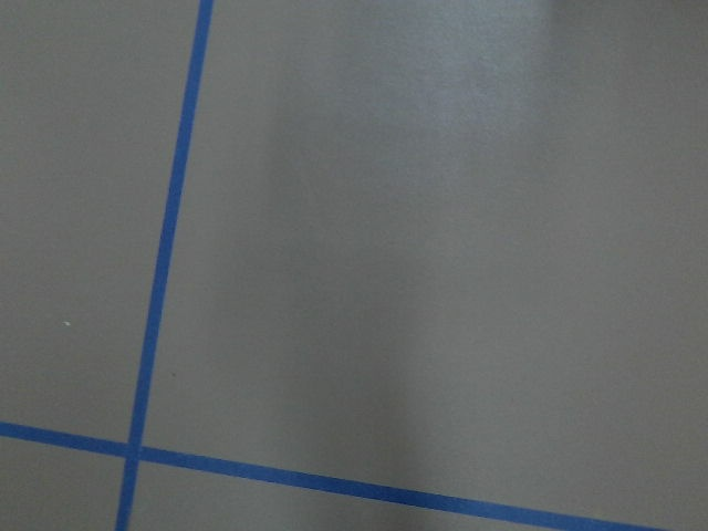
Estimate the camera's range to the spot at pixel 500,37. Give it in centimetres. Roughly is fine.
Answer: 33 centimetres.
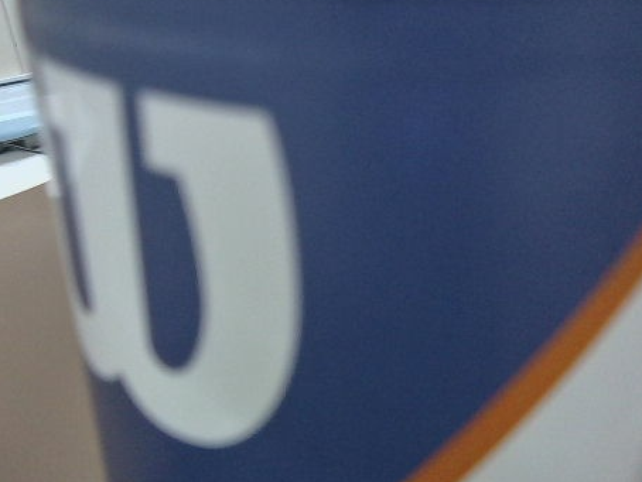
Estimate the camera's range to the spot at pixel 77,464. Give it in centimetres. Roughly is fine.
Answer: 28 centimetres.
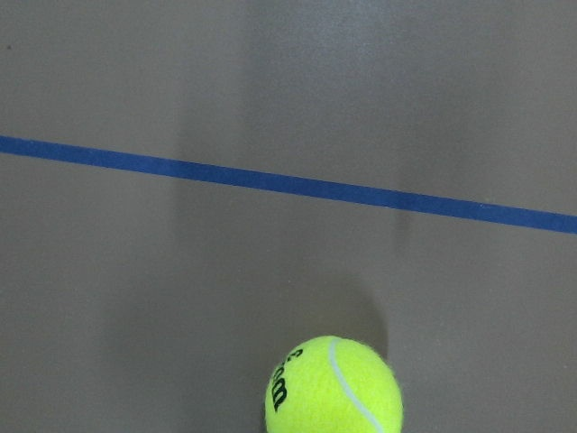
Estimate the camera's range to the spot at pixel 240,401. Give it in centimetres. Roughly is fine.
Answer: 25 centimetres.
